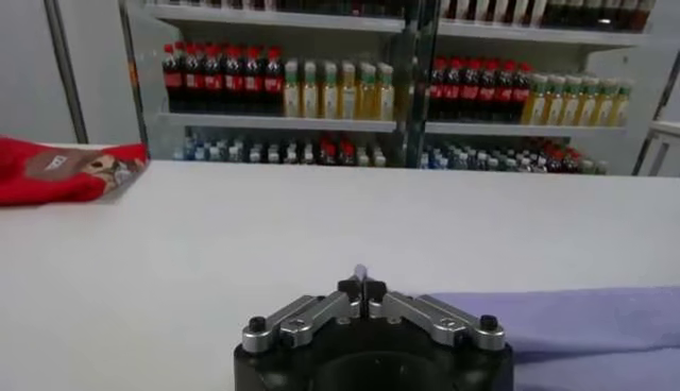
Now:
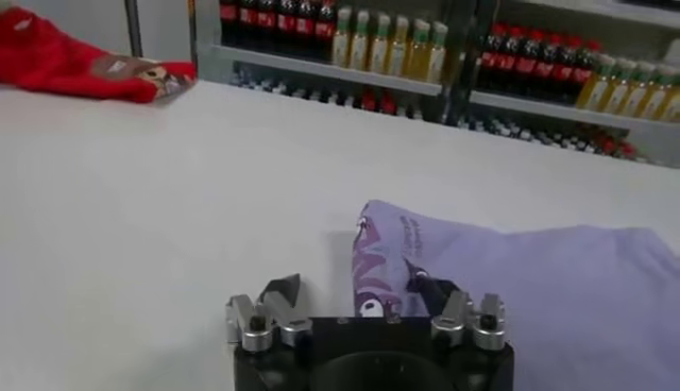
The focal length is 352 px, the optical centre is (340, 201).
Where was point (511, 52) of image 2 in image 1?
[454, 82]
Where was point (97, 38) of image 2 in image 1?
[34, 120]
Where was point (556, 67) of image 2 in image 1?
[497, 90]
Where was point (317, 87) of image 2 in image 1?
[274, 140]
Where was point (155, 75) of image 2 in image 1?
[101, 166]
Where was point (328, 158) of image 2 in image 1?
[306, 231]
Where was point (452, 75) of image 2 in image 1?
[404, 110]
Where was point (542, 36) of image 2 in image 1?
[479, 64]
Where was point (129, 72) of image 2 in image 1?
[70, 168]
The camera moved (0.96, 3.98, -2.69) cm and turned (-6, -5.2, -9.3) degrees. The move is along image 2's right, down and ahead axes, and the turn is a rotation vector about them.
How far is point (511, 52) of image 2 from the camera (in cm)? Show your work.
In image 1: (454, 82)
Lens distortion: small
Corrected for the turn = (454, 82) rotated by (6, 5.2, 9.3) degrees = (518, 59)
Shift in x = 518 − 511 = 7 px, too small to triangulate
Depth by eye ≈ 128.6 cm
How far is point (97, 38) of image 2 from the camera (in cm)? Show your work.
In image 1: (34, 120)
Lens distortion: small
Corrected for the turn = (34, 120) rotated by (6, 5.2, 9.3) degrees = (95, 42)
Shift in y = 42 − 38 = 4 px, too small to triangulate
Depth by eye ≈ 192.6 cm
